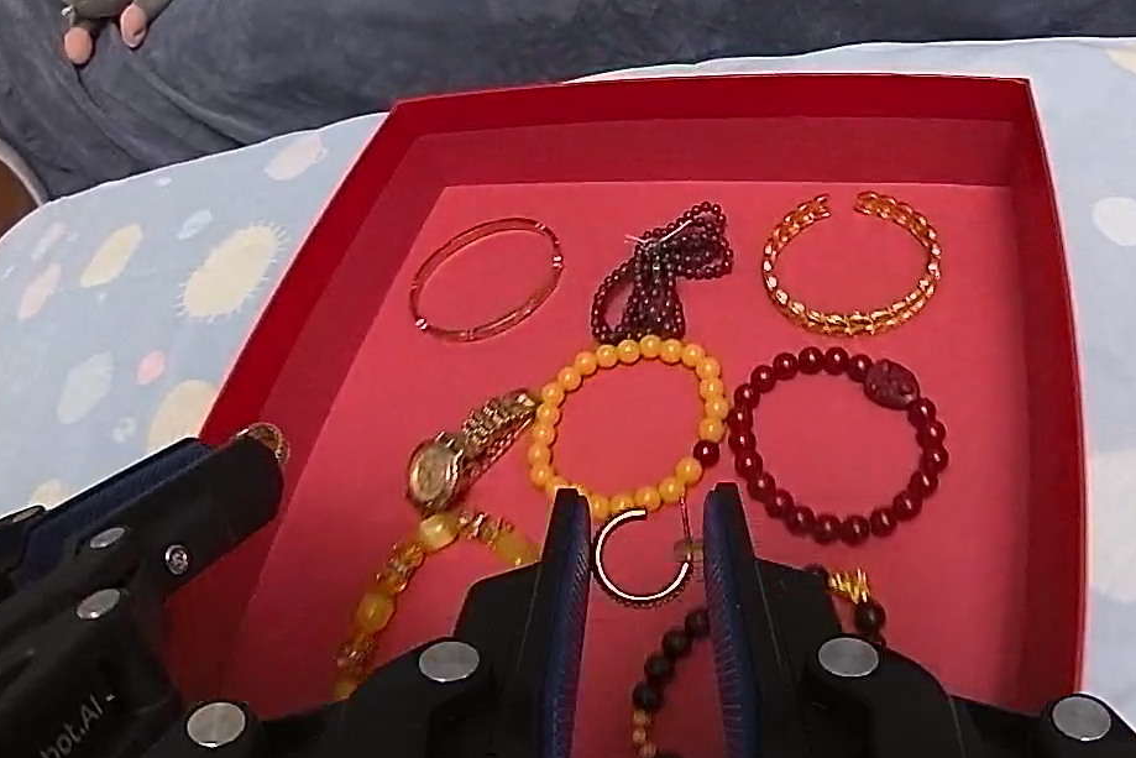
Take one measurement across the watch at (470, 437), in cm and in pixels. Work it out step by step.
Real span ~ 4.9 cm
Opposite edges: (412, 501), (515, 390)
Span in the image = sqrt((515 - 412)**2 + (501 - 390)**2) = 151 px
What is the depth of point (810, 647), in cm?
7.8
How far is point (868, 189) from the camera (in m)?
0.263
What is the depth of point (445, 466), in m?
0.226
